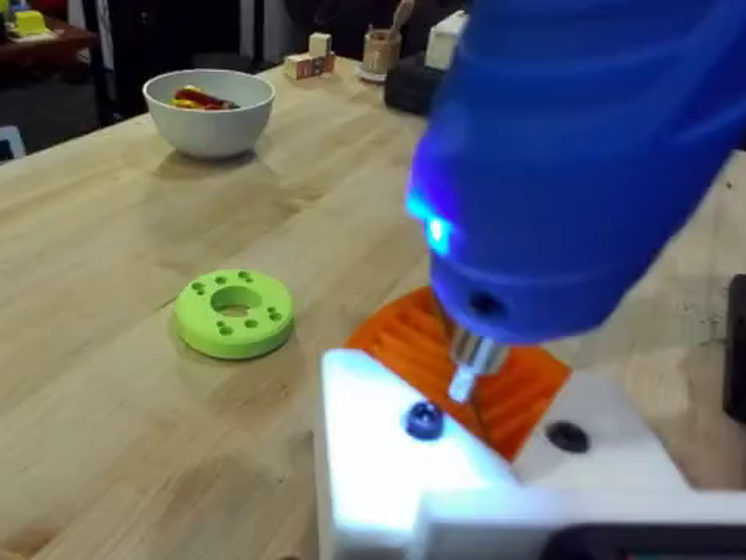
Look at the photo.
**Question:** Camera distance of the white bowl at (209, 134)? Report lengths in millimetres. Reply in plain English.
**Answer:** Roughly 616 mm.

**Question:** Before I pick it up, is the light green disc at (235, 302) wider than 67 mm? Answer yes or no.
**Answer:** yes

**Question:** Please tell me the depth of the light green disc at (235, 302) as seen from the camera. Report lengths in millimetres. Reply in plain English.
**Answer:** It's roughly 442 mm from the lens.

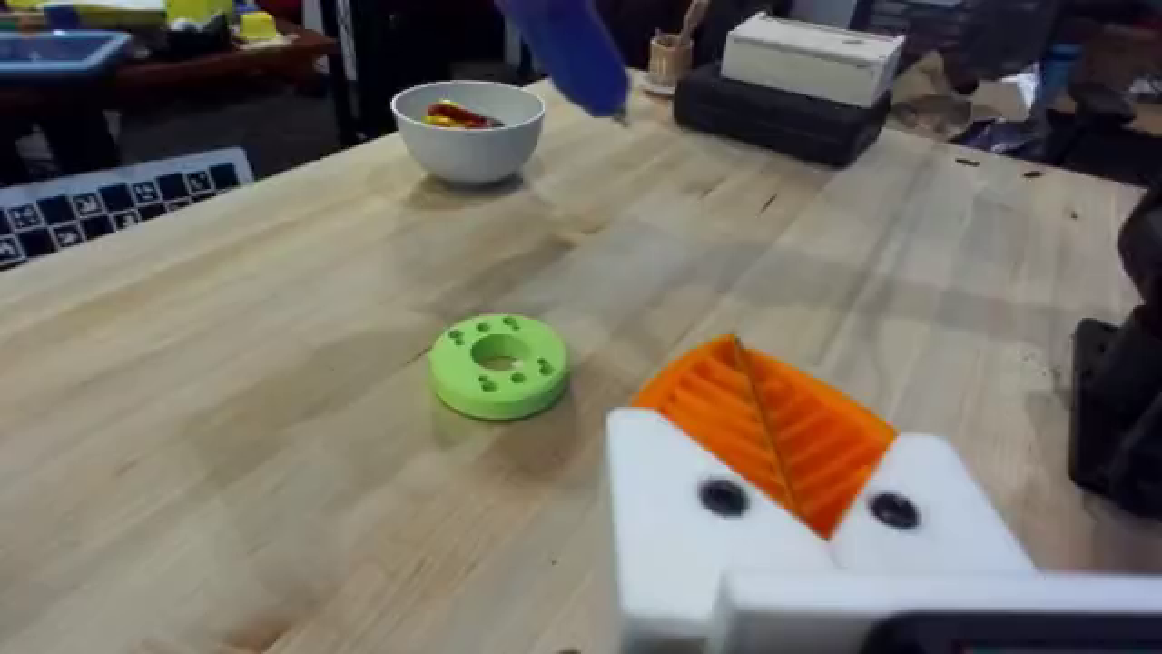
**Question:** Camera distance of the white bowl at (465, 155)? Report lengths in millimetres. Reply in plain English.
**Answer:** Roughly 613 mm.

**Question:** Before I pick it up, is the lime-green disc at (498, 356) wider than 100 mm? Answer yes or no.
**Answer:** no

**Question:** Please tell me the depth of the lime-green disc at (498, 356) as seen from the camera. Report lengths in millimetres. Reply in plain English.
**Answer:** It's roughly 442 mm from the lens.

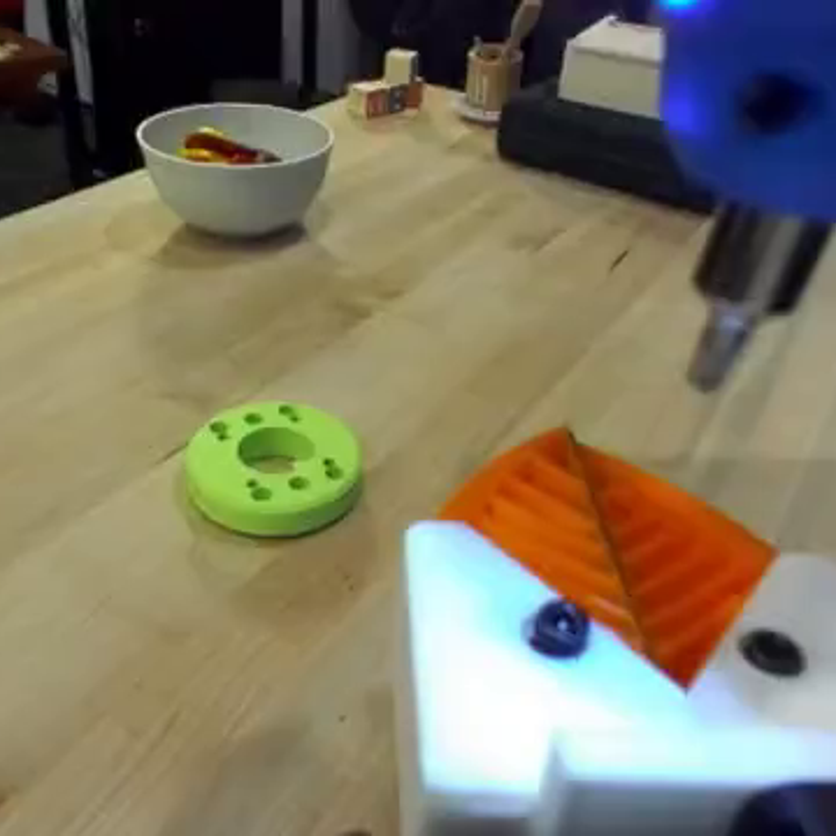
**Question:** Camera distance of the light green disc at (270, 453)? Report lengths in millimetres. Reply in plain English.
**Answer:** Roughly 442 mm.

**Question:** Please tell me the depth of the white bowl at (228, 198) as seen from the camera. Report lengths in millimetres. Reply in plain English.
**Answer:** It's roughly 614 mm from the lens.

